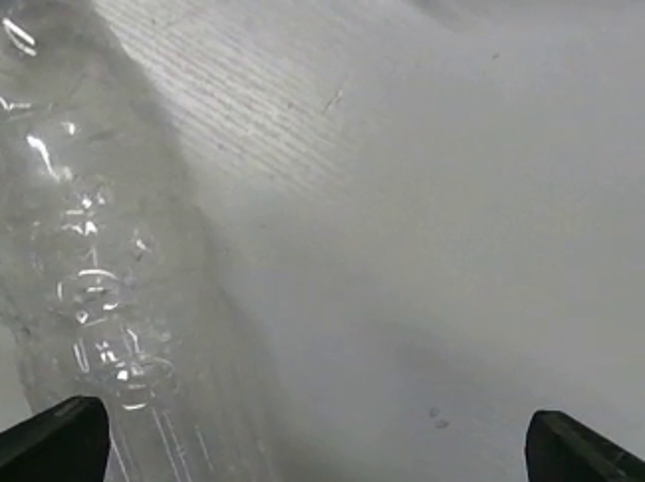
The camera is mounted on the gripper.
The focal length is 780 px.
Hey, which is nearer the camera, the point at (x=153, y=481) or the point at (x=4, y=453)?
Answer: The point at (x=4, y=453).
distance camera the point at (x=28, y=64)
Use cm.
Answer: 23.0 centimeters.
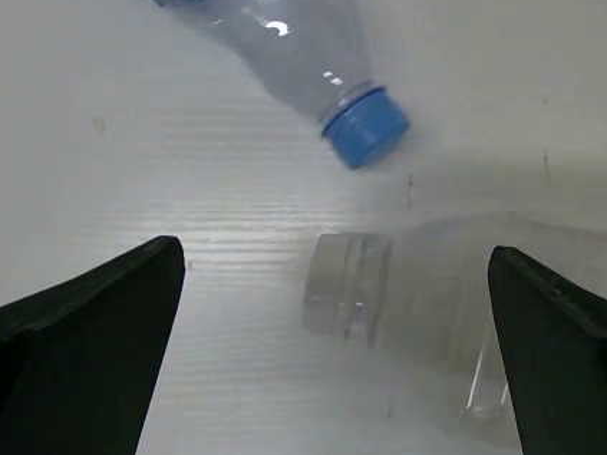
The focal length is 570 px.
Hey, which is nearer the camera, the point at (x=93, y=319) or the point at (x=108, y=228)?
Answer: The point at (x=93, y=319).
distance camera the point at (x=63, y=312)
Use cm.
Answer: 9.8 centimeters.
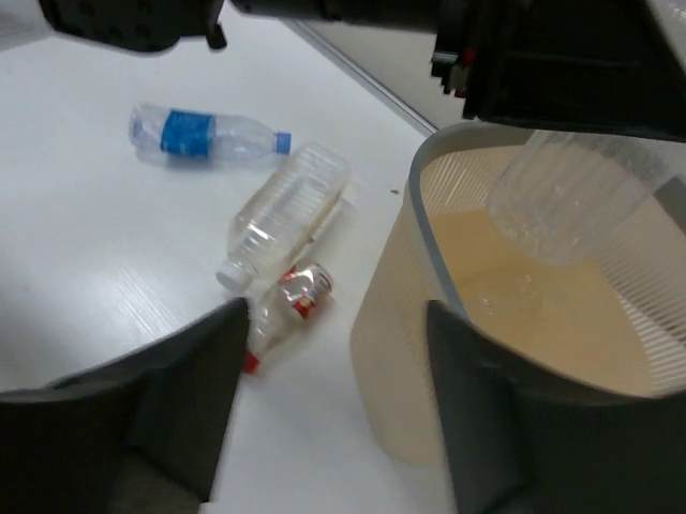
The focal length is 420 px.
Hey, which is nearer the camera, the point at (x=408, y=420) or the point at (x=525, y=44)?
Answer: The point at (x=525, y=44).
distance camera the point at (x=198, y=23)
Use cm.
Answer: 19.1 centimeters.
